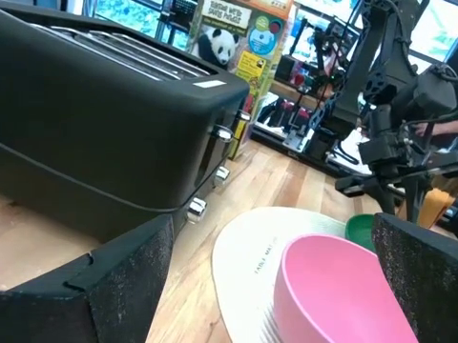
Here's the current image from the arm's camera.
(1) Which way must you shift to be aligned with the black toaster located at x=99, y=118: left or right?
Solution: left
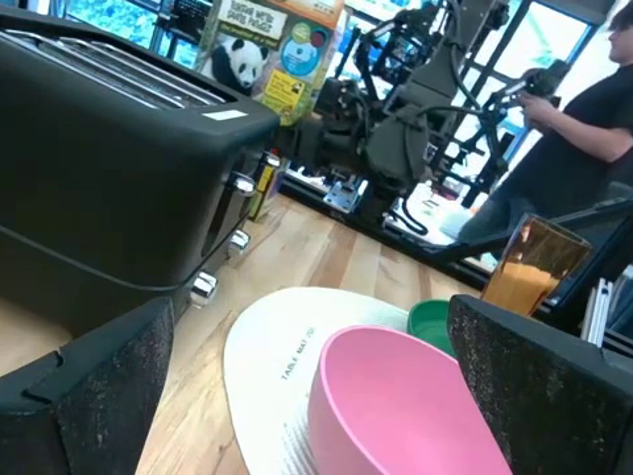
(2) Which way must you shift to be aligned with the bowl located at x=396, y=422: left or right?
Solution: right
